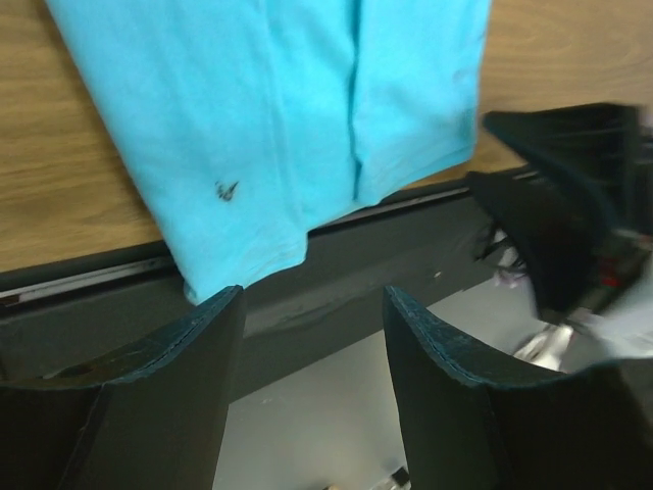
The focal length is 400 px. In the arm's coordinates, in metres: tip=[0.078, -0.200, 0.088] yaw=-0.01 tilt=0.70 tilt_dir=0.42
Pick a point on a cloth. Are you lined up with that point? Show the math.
Cloth: pixel (261, 117)
Going straight down, the gripper lands at: (219, 208)
Offset right in the picture ≈ 0.030 m
Offset up in the picture ≈ 0.040 m
Picture right, in the arm's axes = (cos(yaw), sin(yaw)) = (cos(-0.01), sin(-0.01)) = (1.000, -0.010)
Picture up, in the arm's axes = (-sin(yaw), cos(yaw)) = (0.010, 1.000)
Move = offset right * picture right + offset up * picture up = 0.030 * (1.000, -0.010) + 0.040 * (0.010, 1.000) = (0.030, 0.040) m
Target = tip + move = (0.078, -0.200) + (0.030, 0.040) = (0.108, -0.160) m
Distance to move = sqrt(0.030^2 + 0.040^2) = 0.050 m
Lined up (within 0.02 m)? 0.050 >= 0.02, so no
